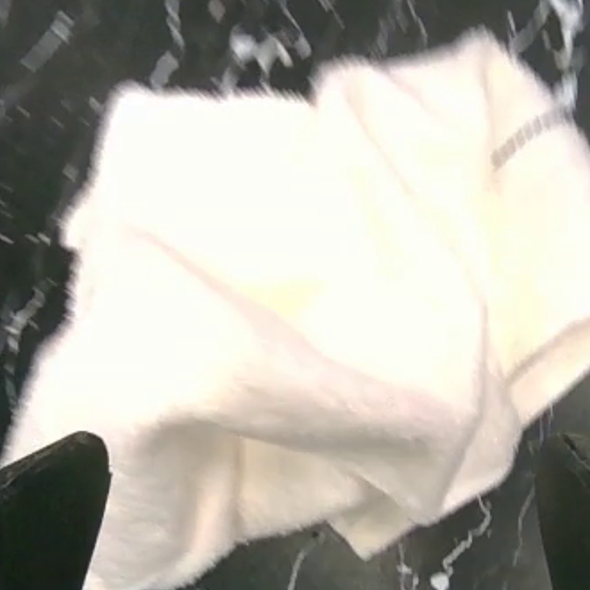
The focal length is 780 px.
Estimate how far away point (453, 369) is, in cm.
23.9
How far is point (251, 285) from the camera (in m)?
0.250
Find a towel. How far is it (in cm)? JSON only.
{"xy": [369, 261], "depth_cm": 25.3}
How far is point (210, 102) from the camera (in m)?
0.286
